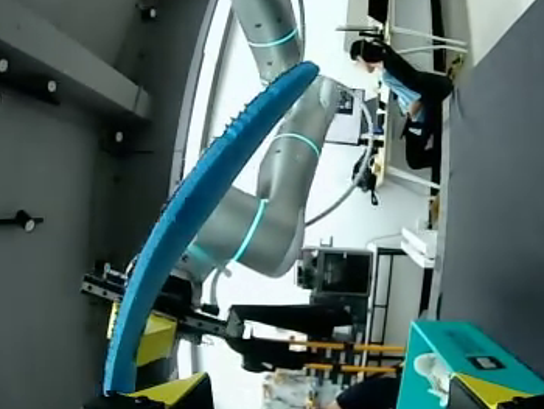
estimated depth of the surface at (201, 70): 3.19 m.
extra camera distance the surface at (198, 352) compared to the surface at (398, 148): 0.48 m.
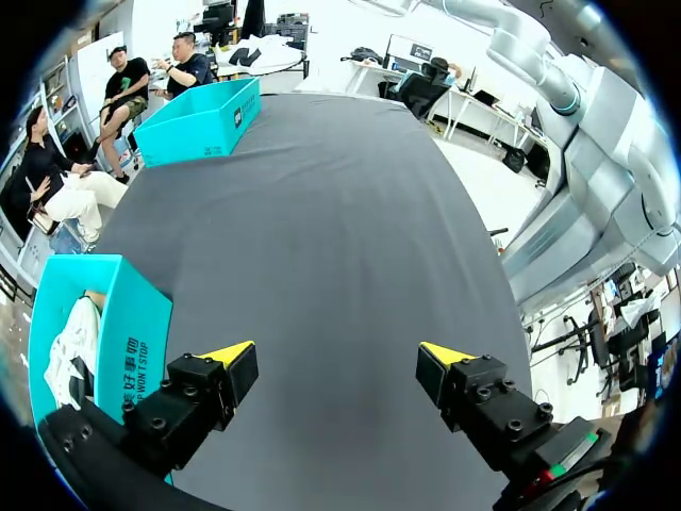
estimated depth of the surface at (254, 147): 0.52 m.
